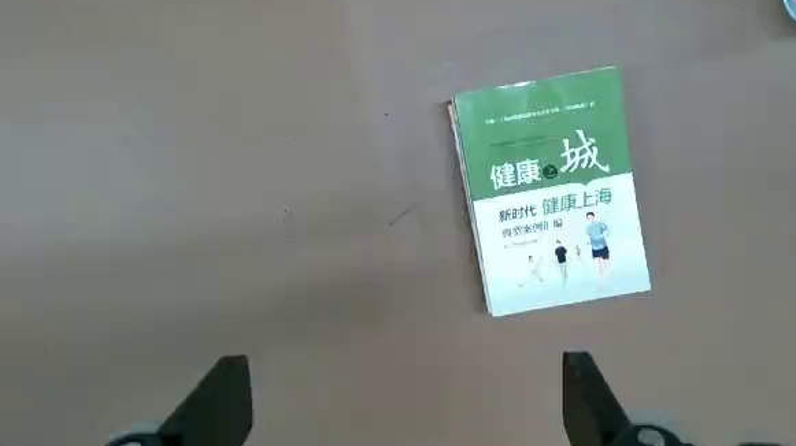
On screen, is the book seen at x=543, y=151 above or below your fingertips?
above
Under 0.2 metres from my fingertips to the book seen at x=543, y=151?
no
